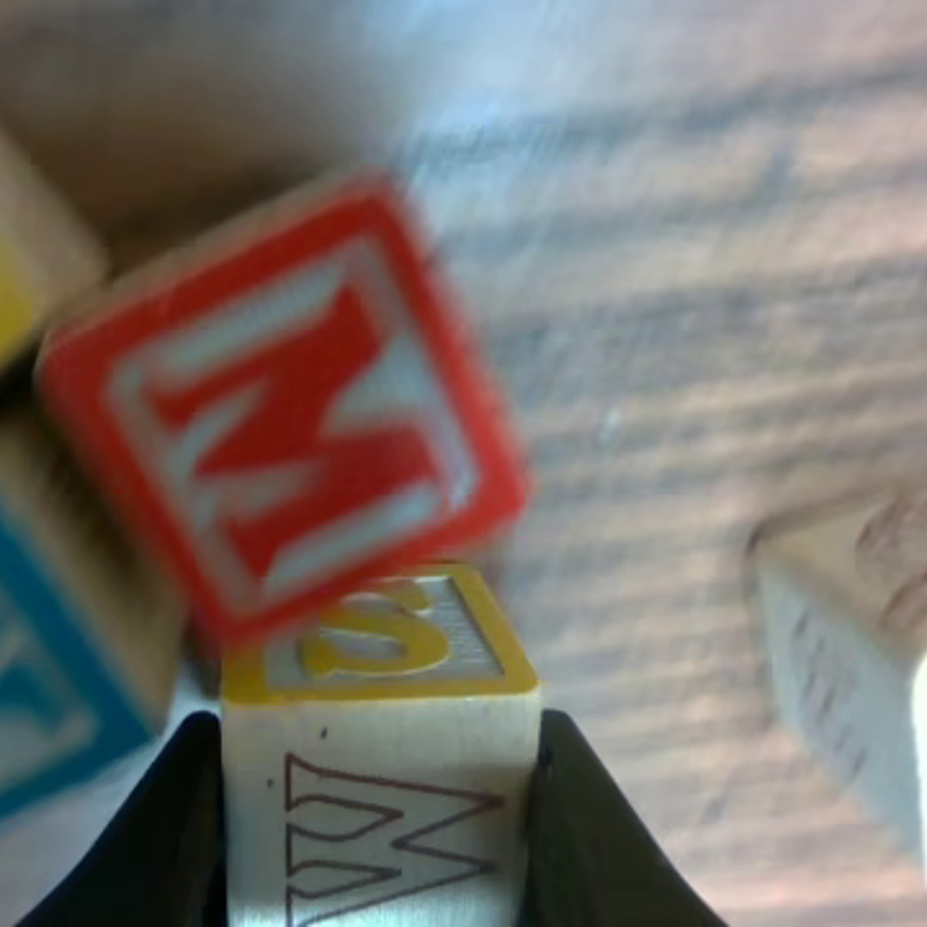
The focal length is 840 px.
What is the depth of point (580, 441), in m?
0.102
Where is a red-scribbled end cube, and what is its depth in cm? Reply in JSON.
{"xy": [266, 387], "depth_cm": 6.4}
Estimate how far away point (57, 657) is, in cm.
6.9
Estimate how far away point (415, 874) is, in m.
0.079
